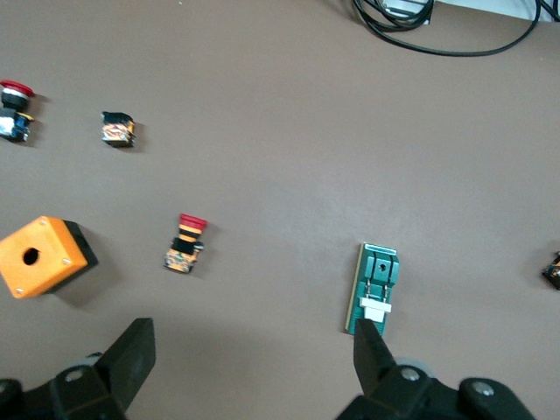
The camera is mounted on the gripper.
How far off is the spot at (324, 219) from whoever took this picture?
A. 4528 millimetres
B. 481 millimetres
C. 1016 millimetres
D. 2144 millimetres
B
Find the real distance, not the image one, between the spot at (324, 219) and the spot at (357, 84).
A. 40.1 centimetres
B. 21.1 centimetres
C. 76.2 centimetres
B
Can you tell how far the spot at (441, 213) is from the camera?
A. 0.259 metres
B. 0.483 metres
B
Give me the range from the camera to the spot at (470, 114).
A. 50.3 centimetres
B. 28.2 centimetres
A
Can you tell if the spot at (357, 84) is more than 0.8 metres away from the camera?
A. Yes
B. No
B
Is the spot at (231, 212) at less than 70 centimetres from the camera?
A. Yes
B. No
A
